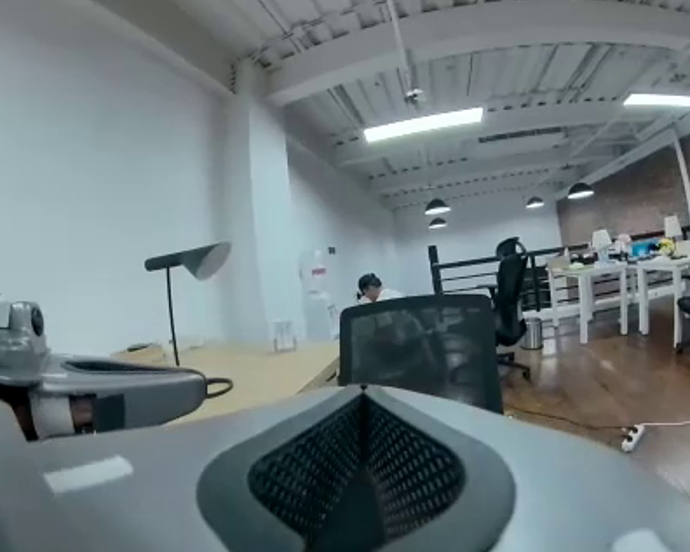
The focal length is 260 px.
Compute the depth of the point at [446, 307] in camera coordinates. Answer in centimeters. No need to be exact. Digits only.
75
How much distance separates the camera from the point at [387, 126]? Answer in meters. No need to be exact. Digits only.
2.27
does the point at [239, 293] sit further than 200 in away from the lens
No.
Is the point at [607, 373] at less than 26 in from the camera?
No.
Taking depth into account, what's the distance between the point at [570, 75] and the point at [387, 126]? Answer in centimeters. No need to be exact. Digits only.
246
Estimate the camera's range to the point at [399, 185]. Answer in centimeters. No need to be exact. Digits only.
475
